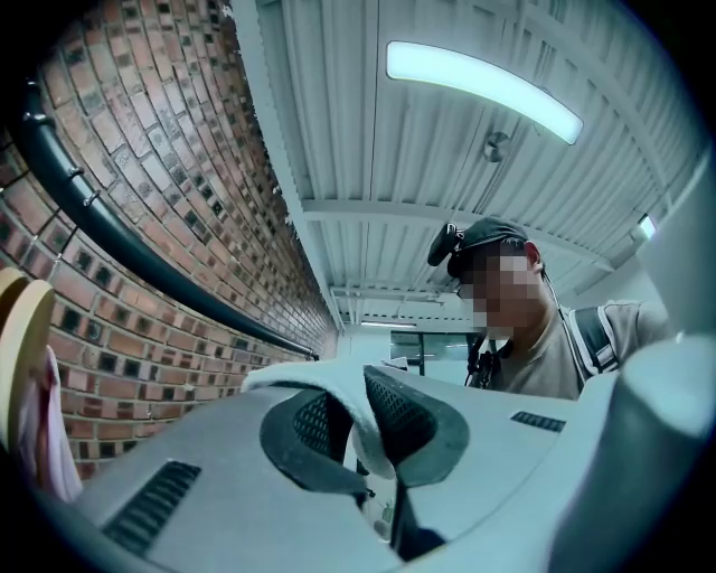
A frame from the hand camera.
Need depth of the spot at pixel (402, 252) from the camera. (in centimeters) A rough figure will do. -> Roughly 220 centimeters.
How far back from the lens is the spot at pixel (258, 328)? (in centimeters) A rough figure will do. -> 25 centimeters from the camera.
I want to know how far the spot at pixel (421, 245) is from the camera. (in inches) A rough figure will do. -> That's 81 inches.
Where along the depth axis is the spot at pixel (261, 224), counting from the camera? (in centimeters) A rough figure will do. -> 84 centimeters or so.
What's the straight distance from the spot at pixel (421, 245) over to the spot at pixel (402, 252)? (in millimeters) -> About 270 millimeters.
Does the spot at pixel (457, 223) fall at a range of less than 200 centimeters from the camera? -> Yes.
